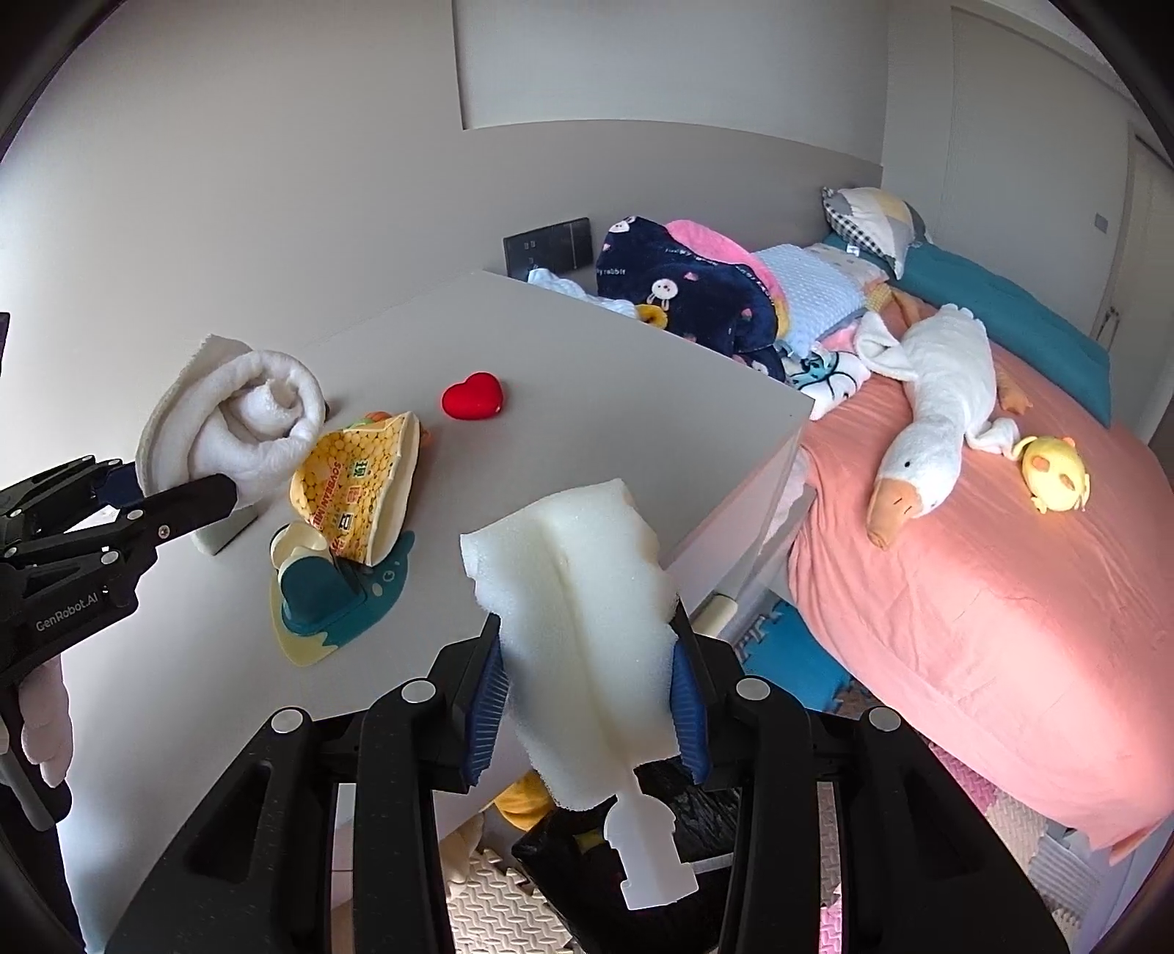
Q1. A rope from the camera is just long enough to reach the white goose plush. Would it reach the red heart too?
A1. yes

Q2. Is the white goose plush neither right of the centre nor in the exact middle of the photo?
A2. no

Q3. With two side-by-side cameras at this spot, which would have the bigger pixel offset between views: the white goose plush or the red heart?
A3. the red heart

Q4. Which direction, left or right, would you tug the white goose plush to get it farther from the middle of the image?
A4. right

